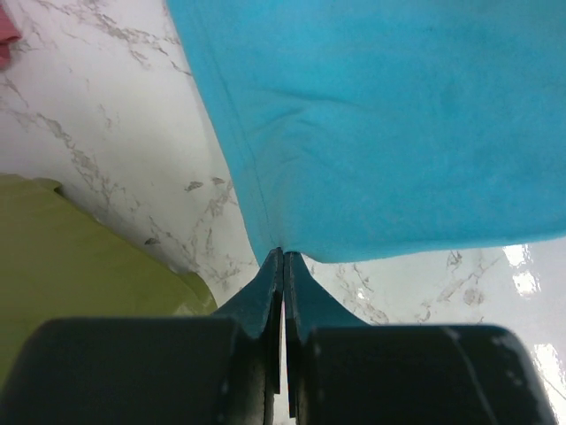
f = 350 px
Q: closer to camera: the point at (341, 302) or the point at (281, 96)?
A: the point at (281, 96)
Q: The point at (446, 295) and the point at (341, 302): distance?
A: approximately 7.3 cm
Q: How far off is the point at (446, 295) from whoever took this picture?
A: approximately 23.9 cm
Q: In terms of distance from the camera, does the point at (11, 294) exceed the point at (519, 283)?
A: no
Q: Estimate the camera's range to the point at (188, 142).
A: approximately 25.2 cm
